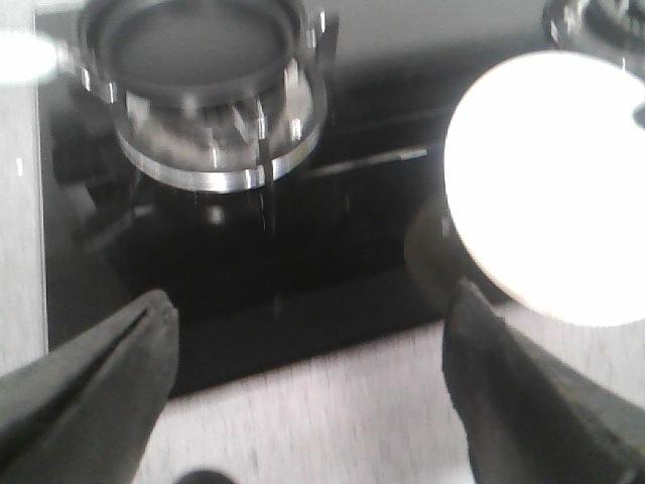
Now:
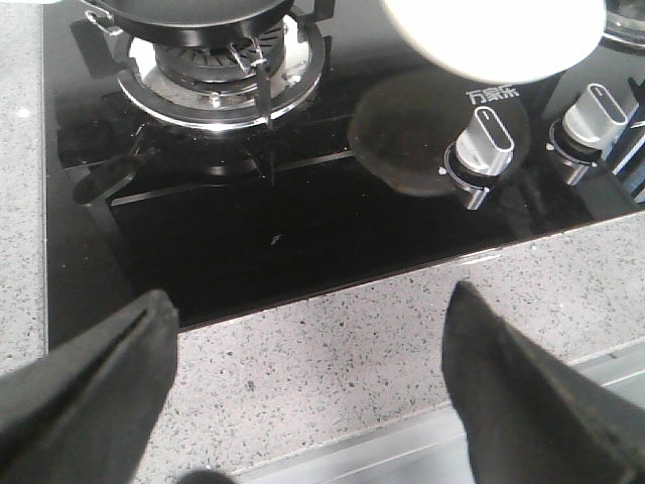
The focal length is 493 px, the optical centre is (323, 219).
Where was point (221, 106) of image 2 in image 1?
[220, 158]
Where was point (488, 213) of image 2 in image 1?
hidden
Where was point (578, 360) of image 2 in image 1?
hidden
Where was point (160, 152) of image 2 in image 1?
[160, 207]
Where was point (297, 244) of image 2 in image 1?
[299, 305]
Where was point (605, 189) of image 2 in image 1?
hidden
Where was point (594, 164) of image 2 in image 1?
hidden
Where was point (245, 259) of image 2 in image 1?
[246, 323]
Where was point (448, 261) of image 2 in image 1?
hidden
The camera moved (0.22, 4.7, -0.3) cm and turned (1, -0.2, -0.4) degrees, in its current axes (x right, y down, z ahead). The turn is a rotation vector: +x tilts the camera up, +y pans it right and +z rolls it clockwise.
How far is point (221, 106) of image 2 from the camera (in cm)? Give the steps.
In image 1: (220, 158)
Lens distortion: small
Corrected for the turn = (220, 158) rotated by (-1, 0.2, 0.4) degrees = (222, 166)
Shift in y = 166 - 106 = 60 px
Pixels from centre = 166 - 219 = -53 px
Depth = (focal length · move down - pixels from centre · move ahead) / shift = (493 · 4.7 - (-53) · (-0.3)) / 60 = (2317.1 - 15.9) / 60 = 2301.2 / 60 = 38.4 cm
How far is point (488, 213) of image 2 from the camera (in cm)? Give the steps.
In image 1: hidden, so can't triangulate
Depth ≈ 35.8 cm
